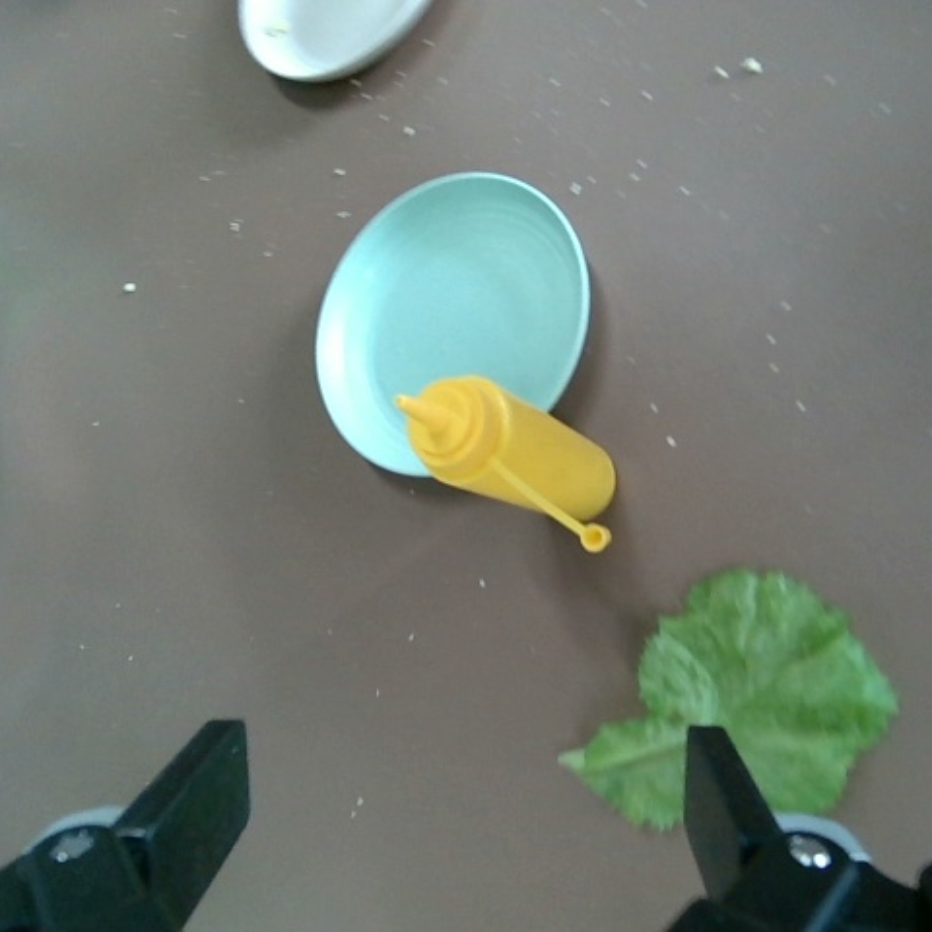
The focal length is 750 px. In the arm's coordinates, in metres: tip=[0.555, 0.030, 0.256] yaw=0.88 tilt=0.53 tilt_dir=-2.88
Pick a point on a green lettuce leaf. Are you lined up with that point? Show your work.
Green lettuce leaf: at (760, 690)
Where the gripper would land: (708, 662)
Gap right in the picture: about 0.025 m
Gap up in the picture: about -0.013 m
Picture right, in the arm's axes = (cos(yaw), sin(yaw)) = (cos(0.88), sin(0.88)) = (0.637, 0.771)
Picture up, in the arm's axes = (-sin(yaw), cos(yaw)) = (-0.771, 0.637)
Move = gap right * picture right + gap up * picture up = 0.025 * (0.637, 0.771) + (-0.013) * (-0.771, 0.637) = (0.026, 0.011) m
Goal = tip + move = (0.555, 0.030) + (0.026, 0.011) = (0.581, 0.041) m
Distance to move = sqrt(0.026^2 + 0.011^2) = 0.028 m
Lined up (within 0.02 m)? 0.028 >= 0.02, so no
